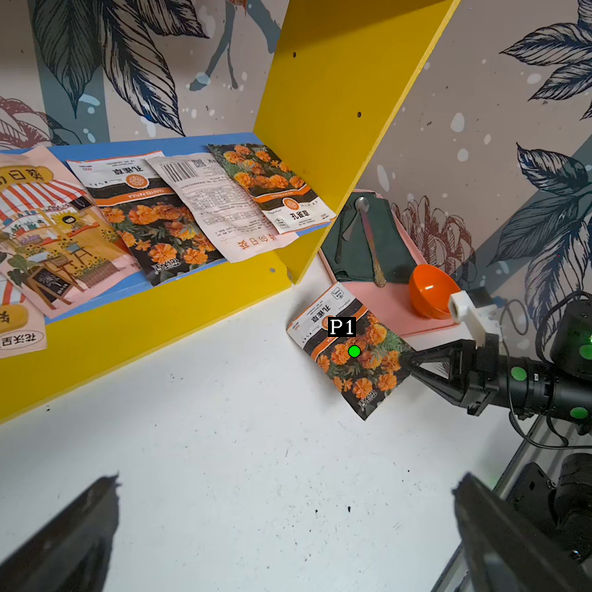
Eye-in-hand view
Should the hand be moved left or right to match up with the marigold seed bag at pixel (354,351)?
Right
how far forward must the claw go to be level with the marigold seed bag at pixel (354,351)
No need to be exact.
~33 cm
